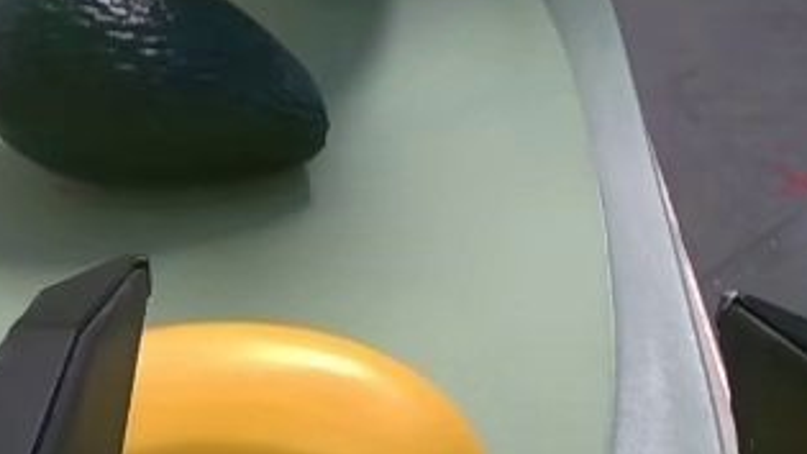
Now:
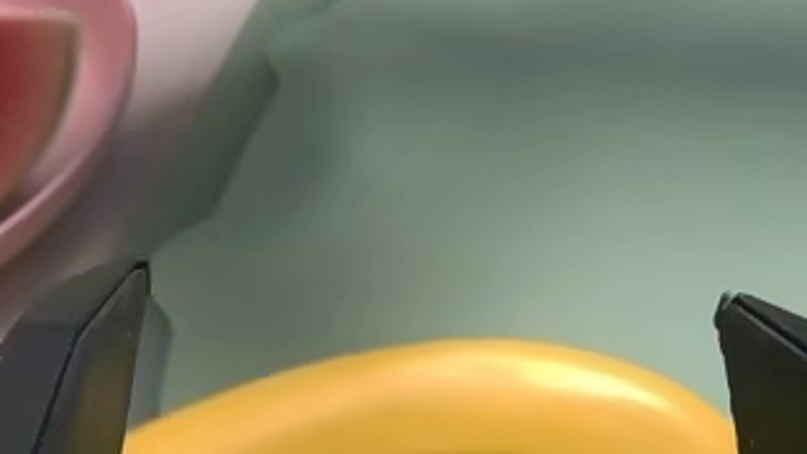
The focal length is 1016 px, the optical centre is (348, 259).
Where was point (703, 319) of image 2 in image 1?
[408, 284]
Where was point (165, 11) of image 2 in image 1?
out of view
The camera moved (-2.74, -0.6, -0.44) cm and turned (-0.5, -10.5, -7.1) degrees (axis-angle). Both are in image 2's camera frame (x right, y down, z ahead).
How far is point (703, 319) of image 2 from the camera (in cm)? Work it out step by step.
In image 1: (408, 284)
Lens distortion: small
Corrected for the turn = (408, 284) rotated by (0.5, 10.5, 7.1) degrees = (595, 295)
Parallax in x = 595 - 703 = -108 px
Pixels from centre = 595 - 348 = 247 px
Depth = (focal length * move right - pixels from centre * move ahead) / parallax = (1016 * (-2.74) - 247 * (-0.44)) / (-108) = (-2783.84 - (-108.68)) / (-108) = -2675.16 / (-108) = 24.8 cm
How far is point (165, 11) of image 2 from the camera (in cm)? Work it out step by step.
In image 1: out of view, so can't triangulate
Estimated depth: about 35.6 cm
